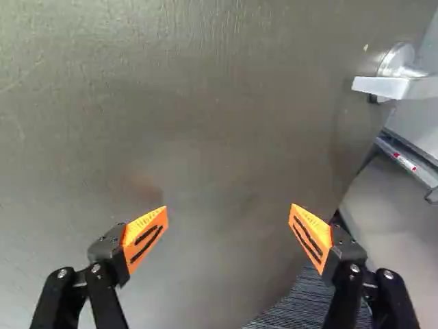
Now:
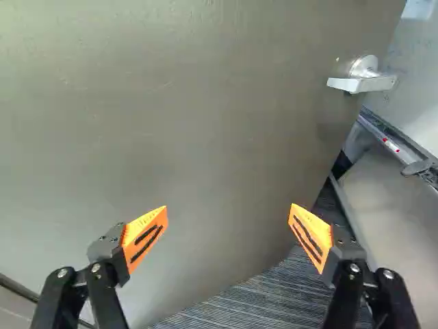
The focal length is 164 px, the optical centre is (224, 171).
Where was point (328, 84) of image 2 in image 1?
[353, 86]
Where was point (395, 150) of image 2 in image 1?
[411, 168]
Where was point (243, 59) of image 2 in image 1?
[196, 30]
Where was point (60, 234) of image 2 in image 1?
out of view
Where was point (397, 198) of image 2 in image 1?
[410, 220]
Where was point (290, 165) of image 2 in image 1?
hidden
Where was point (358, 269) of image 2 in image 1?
on the gripper
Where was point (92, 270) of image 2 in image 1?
on the gripper
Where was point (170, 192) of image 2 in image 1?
hidden
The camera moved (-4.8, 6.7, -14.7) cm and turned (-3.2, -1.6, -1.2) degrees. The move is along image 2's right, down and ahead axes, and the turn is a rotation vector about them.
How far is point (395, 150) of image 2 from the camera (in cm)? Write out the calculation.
Same point in image 1: (411, 168)
Lens distortion: too large to triangulate
Estimated depth ≈ 75.8 cm
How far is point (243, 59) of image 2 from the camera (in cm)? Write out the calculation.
Same point in image 1: (196, 30)
Lens distortion: small
With the camera's turn undone = (196, 30) rotated by (3.2, 1.6, 1.2) degrees = (203, 13)
Shift in y = 13 − 59 = -46 px
Pixels from centre = 13 − 171 = -158 px
Depth = (focal length × move down − pixels from centre × move ahead) ÷ shift = (164 × 6.7 − (-158) × (-14.7)) ÷ (-46) = (1098.8 − 2322.6) ÷ (-46) = -1223.8 ÷ (-46) = 26.6 cm
